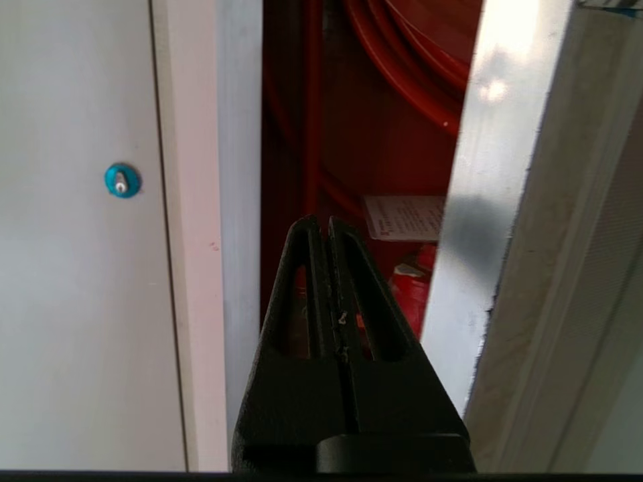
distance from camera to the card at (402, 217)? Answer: 48 cm.
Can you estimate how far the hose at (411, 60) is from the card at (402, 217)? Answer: 16 cm.
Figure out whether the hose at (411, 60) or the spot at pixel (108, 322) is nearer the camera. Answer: The hose at (411, 60).
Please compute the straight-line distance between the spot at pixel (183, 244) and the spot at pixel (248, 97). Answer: 35 cm.
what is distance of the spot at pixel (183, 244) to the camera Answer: 65 cm.
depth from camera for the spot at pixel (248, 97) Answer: 37 cm.
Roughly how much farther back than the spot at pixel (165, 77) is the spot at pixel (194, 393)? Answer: 17 cm.
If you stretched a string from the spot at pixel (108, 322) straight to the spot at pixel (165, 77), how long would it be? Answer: 41 cm.
